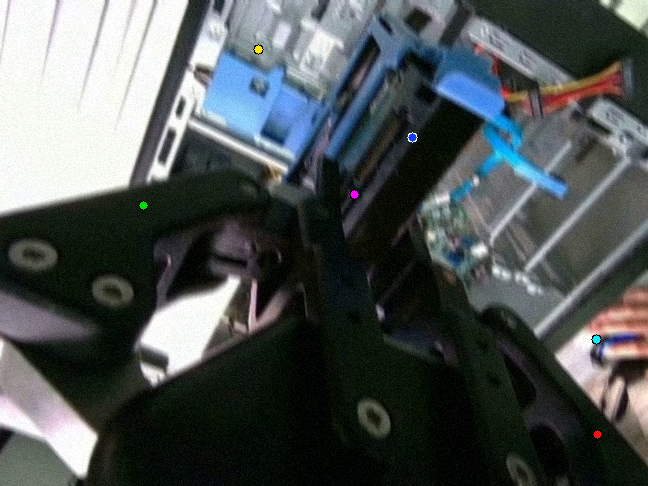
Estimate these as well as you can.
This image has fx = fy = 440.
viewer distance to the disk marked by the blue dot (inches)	4.6
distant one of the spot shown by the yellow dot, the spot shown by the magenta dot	spot shown by the yellow dot
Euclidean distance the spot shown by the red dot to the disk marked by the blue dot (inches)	3.2
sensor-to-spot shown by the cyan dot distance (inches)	22.0
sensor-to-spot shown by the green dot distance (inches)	3.5
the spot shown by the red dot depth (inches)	3.6
